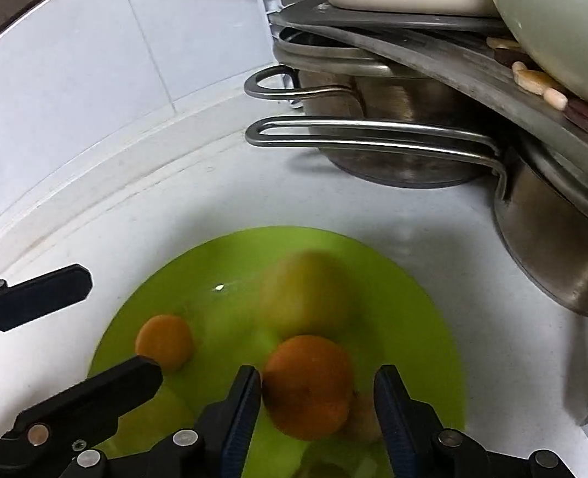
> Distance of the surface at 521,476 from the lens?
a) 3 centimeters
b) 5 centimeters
b
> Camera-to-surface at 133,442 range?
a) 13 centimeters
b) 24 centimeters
a
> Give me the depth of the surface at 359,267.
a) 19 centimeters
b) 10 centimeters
a
